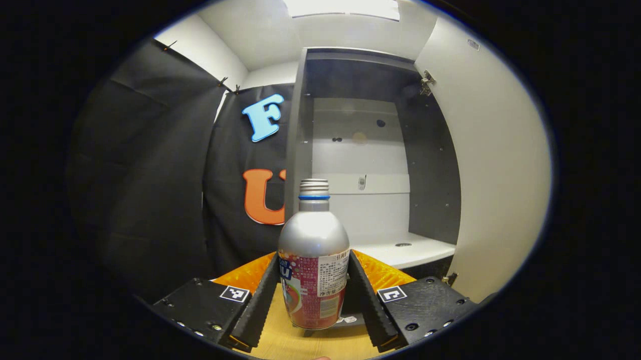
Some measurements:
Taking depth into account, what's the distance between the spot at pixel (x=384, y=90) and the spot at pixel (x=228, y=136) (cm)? 84.5
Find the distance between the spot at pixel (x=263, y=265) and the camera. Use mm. 106
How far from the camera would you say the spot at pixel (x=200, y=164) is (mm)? 684
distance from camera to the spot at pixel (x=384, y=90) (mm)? 500
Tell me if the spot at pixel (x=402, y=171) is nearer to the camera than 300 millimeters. no
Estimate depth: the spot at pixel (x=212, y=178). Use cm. 71.9
